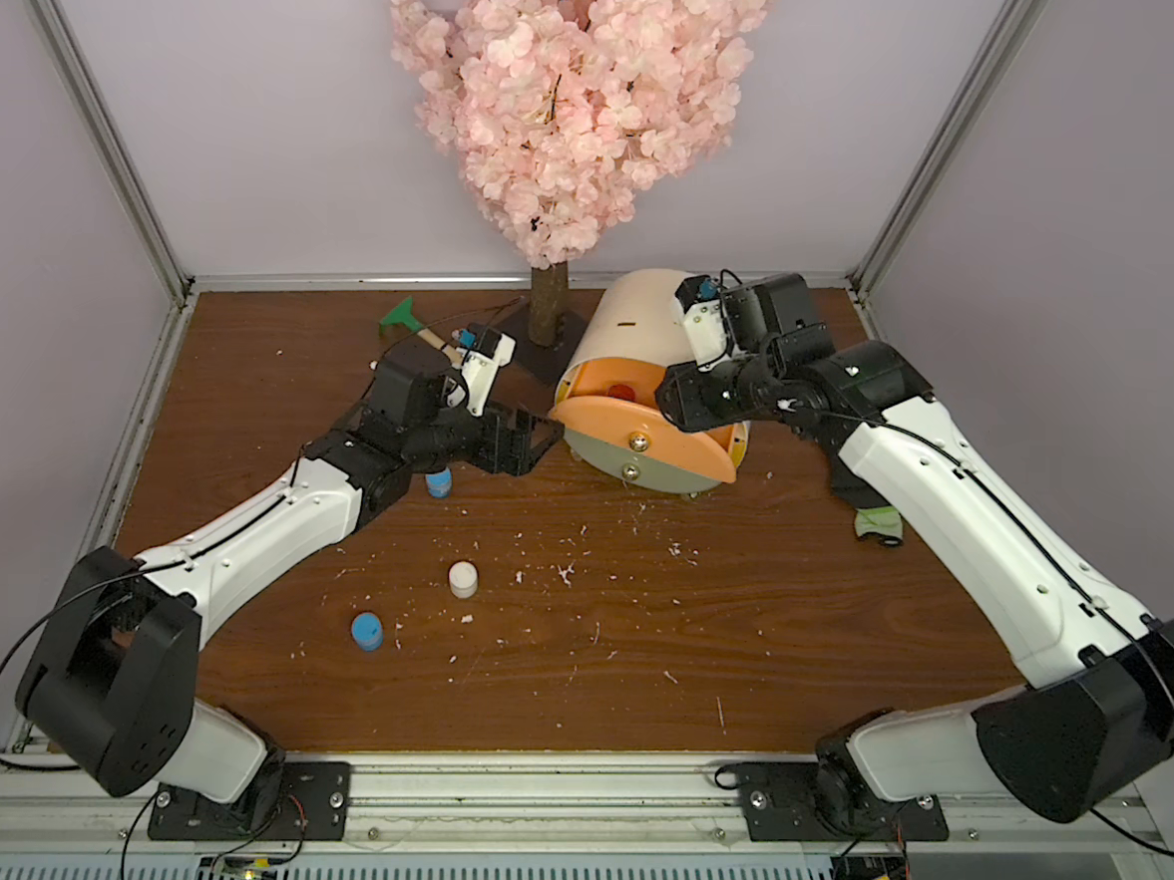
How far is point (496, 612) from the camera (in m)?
0.879
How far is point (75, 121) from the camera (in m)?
0.986
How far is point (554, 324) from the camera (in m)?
1.089
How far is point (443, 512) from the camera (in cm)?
96.2
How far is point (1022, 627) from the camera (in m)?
0.432
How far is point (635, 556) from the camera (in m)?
0.926
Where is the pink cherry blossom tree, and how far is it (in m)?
(581, 57), 0.641 m
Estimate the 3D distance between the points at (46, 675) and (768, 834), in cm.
68.7
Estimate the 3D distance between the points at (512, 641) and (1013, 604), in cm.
54.3
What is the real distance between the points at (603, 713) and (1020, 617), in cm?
48.6
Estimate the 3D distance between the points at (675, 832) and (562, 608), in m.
0.249
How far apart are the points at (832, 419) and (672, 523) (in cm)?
46.9
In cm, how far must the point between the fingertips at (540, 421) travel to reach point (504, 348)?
11.4
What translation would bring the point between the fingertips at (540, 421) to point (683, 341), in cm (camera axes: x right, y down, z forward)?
13.2, -8.9, -10.5
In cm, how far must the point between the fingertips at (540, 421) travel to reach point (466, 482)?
21.2
